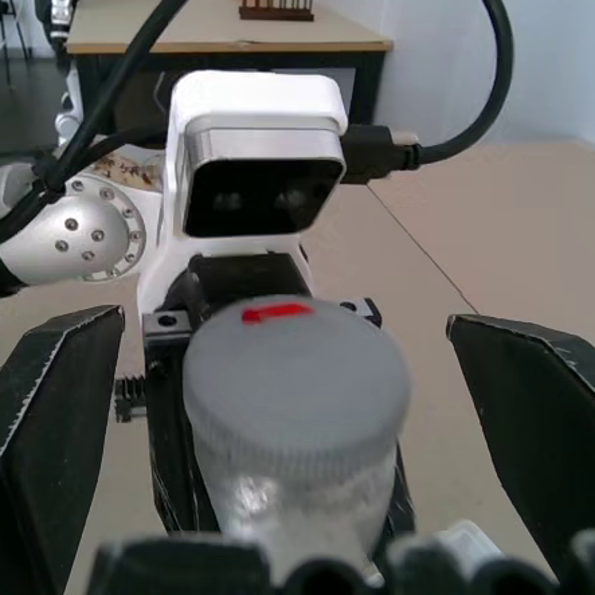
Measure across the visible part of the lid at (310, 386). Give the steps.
Physical size ≈ 4.2 cm
Edge pixels: (184, 386), (408, 386)
Size in pixels = 408 - 184 = 224 px
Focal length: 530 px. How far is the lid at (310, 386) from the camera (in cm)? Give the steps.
Depth = focal length · physical size / size in pixels = 530 · 4.2 / 224 = 9.9 cm
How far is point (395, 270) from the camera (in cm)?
50.2
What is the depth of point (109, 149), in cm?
18.4
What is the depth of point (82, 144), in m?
0.149
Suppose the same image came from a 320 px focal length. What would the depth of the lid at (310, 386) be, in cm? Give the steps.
Depth = focal length · physical size / size in pixels = 320 · 4.2 / 224 = 6.0 cm
